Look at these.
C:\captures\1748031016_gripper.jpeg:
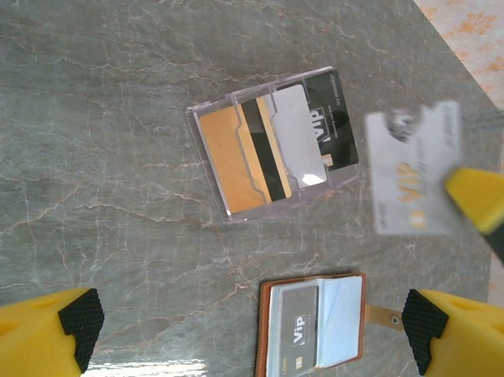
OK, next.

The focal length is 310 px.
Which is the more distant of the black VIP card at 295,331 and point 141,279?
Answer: the black VIP card at 295,331
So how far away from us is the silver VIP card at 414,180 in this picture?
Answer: 205 mm
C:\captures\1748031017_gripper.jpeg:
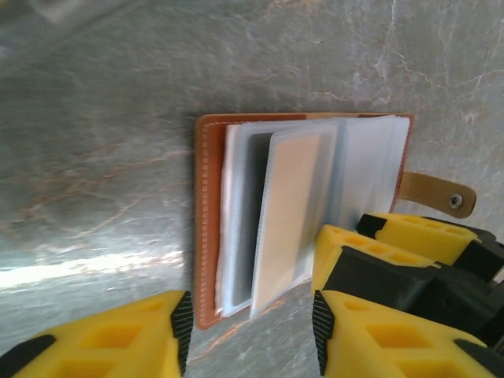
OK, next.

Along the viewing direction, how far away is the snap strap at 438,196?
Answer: 204 mm
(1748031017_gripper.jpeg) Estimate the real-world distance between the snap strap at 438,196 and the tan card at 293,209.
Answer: 116 mm
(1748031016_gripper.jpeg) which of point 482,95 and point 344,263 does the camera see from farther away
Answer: point 482,95
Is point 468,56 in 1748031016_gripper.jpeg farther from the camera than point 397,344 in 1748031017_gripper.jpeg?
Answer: yes
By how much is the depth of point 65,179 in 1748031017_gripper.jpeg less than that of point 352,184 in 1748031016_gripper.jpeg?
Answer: 280 mm
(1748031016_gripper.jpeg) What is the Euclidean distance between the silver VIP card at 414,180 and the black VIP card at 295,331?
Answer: 192 mm
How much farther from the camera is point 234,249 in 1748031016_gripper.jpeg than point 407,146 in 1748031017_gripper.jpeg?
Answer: 65 mm
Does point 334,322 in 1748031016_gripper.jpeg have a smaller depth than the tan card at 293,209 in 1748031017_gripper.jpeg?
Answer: no
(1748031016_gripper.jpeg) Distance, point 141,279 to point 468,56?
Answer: 697 mm
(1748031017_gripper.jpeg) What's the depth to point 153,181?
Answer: 123 mm
